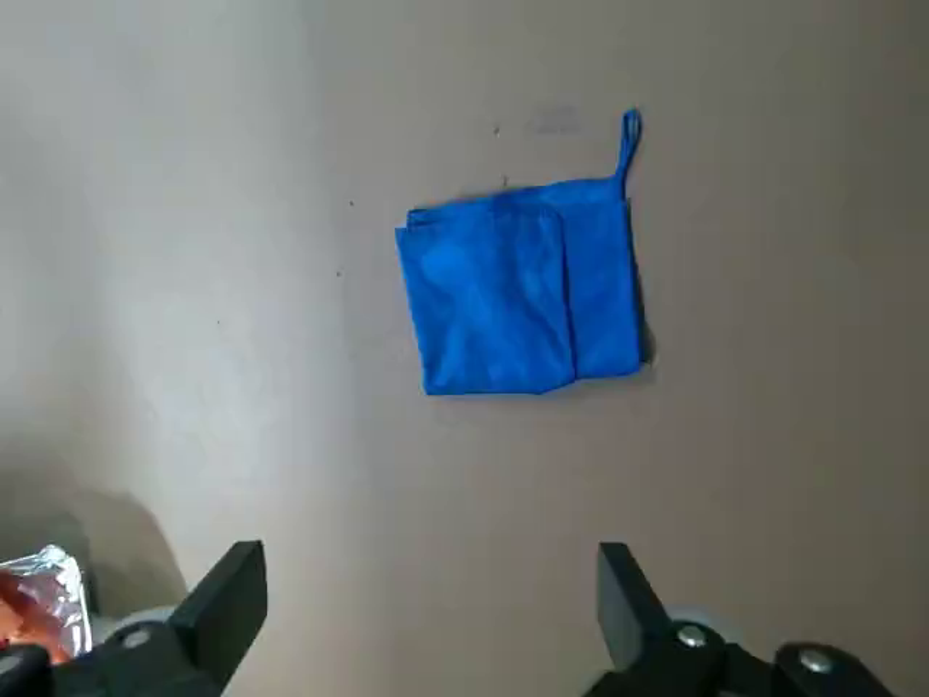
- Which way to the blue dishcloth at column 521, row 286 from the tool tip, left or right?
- right
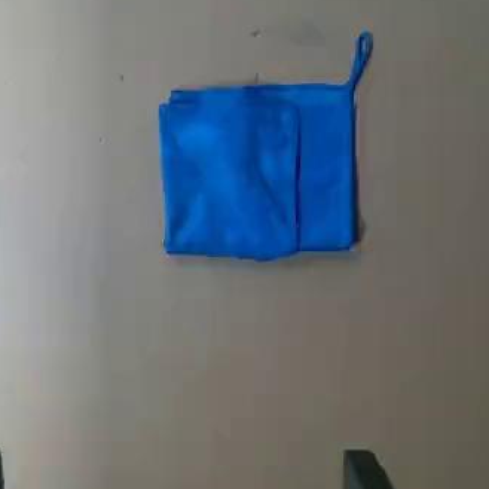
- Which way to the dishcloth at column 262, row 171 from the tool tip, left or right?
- right
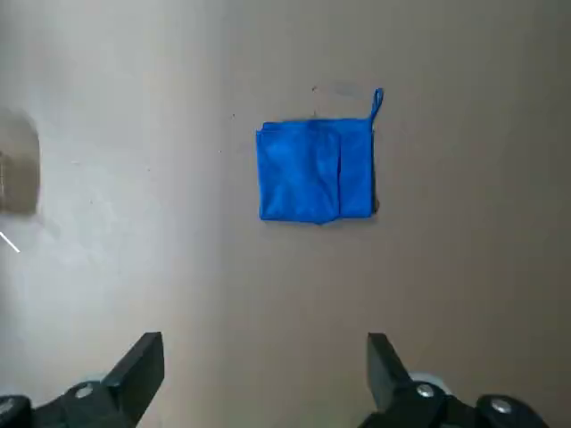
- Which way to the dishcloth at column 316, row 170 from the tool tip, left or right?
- right
